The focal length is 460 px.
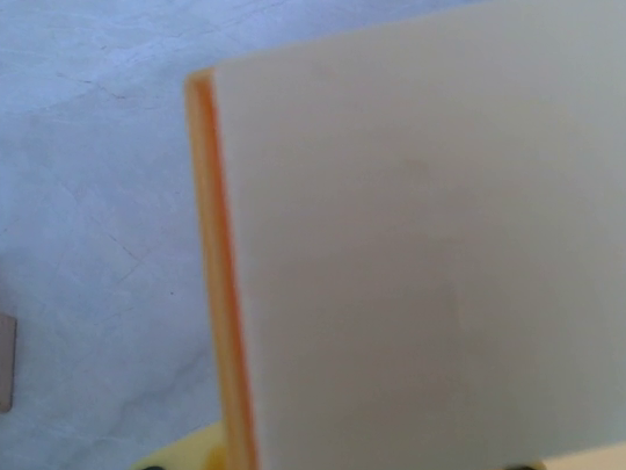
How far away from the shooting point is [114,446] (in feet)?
0.430

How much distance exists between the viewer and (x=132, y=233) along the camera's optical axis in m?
0.158

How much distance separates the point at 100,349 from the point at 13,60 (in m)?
0.138

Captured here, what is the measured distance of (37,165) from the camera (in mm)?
175

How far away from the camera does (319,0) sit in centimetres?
18.7

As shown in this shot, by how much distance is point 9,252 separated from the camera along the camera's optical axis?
0.162m

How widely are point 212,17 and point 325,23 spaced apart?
48 mm

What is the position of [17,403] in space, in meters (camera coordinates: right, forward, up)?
(-0.090, 0.140, -0.052)

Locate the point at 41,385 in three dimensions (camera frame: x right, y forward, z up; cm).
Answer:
(-8.4, 14.1, -4.7)

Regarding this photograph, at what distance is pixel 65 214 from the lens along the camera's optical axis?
165 millimetres

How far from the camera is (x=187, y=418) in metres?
0.131

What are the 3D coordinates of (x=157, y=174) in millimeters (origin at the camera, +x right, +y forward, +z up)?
(-56, 165, 22)

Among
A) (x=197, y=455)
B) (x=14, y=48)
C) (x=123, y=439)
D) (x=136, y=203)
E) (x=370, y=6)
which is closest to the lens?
(x=197, y=455)

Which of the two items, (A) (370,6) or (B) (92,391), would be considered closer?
(B) (92,391)

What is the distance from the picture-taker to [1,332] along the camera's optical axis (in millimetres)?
143

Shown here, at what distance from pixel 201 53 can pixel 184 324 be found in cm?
10.9

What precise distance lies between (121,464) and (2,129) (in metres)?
0.139

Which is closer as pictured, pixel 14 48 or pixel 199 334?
pixel 199 334

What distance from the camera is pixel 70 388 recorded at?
0.458ft

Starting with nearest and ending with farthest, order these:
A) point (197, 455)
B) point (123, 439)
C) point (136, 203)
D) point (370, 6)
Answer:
1. point (197, 455)
2. point (123, 439)
3. point (136, 203)
4. point (370, 6)

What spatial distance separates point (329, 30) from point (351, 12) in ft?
0.041

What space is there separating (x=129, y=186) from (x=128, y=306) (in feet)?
0.147

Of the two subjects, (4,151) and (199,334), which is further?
(4,151)
